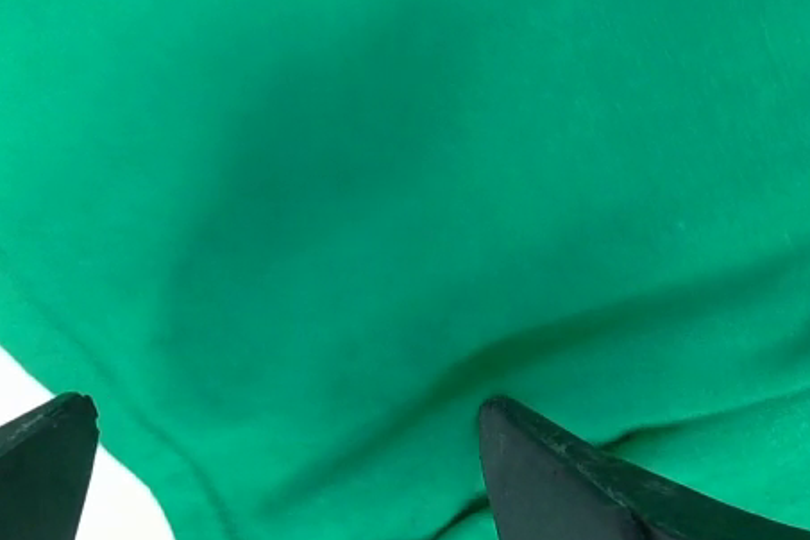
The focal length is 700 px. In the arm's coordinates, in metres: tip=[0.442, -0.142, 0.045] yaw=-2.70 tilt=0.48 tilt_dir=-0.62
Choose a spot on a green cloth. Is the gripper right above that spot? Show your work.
Green cloth: pixel (297, 170)
Going straight down, the gripper lands at: (315, 341)
Gap right in the image: about -0.003 m
Gap up in the image: about 0.043 m
Image right, in the arm's axes = (cos(yaw), sin(yaw)) = (cos(-2.70), sin(-2.70)) = (-0.904, -0.427)
Image up, in the arm's axes = (-sin(yaw), cos(yaw)) = (0.427, -0.904)
Move = gap right * image right + gap up * image up = -0.003 * (-0.904, -0.427) + 0.043 * (0.427, -0.904) = (0.021, -0.038) m
Target = tip + move = (0.442, -0.142) + (0.021, -0.038) = (0.463, -0.180) m
Length of the move = sqrt(0.021^2 + (-0.038)^2) = 0.043 m
Lined up (within 0.02 m)? 0.043 >= 0.02, so no
